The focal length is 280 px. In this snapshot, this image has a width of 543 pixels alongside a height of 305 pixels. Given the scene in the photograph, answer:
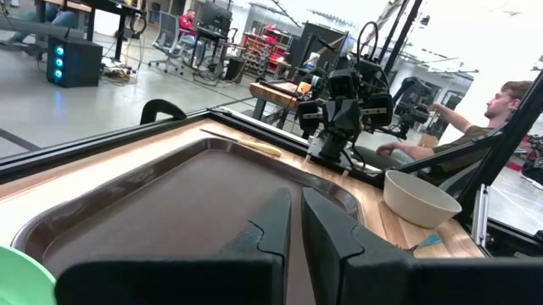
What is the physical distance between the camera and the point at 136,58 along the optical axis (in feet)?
14.986

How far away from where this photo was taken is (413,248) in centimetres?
50.4

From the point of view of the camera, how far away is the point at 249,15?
457.0 centimetres

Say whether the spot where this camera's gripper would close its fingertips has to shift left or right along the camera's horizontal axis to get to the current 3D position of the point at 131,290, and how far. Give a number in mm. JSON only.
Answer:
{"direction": "left", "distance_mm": 28}

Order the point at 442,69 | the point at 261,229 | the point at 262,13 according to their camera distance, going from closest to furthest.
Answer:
the point at 261,229 → the point at 442,69 → the point at 262,13

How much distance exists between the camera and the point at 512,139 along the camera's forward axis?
653 mm

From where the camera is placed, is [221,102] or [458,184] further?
[221,102]

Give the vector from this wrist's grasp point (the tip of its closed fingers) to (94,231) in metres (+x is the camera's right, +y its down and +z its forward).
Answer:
(-0.204, 0.064, 0.186)

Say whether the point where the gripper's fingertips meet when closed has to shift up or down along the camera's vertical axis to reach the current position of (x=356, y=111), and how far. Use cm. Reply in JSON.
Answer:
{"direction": "up", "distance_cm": 10.7}

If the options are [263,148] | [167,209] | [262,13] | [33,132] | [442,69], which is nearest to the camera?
[167,209]

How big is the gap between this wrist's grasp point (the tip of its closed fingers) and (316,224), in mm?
22

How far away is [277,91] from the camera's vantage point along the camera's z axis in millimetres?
1666

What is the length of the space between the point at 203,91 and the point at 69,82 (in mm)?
1861

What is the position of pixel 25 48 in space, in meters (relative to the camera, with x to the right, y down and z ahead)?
(-3.244, -1.398, 3.570)

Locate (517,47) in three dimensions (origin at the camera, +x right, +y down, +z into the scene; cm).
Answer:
(327.7, -145.4, 365.5)

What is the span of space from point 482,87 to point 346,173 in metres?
4.225

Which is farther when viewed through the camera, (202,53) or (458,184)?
(202,53)

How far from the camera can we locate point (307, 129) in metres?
0.618

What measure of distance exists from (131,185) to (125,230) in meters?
0.088

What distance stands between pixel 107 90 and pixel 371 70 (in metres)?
3.637

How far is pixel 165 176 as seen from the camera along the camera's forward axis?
44.4 cm

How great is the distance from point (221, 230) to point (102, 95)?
11.516ft

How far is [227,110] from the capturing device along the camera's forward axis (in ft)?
3.059

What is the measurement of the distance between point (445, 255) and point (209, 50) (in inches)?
191.89

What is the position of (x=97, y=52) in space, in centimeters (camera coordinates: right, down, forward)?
(-208.1, -120.9, 321.5)

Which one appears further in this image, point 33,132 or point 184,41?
point 184,41

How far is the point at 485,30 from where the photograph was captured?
12.318 feet
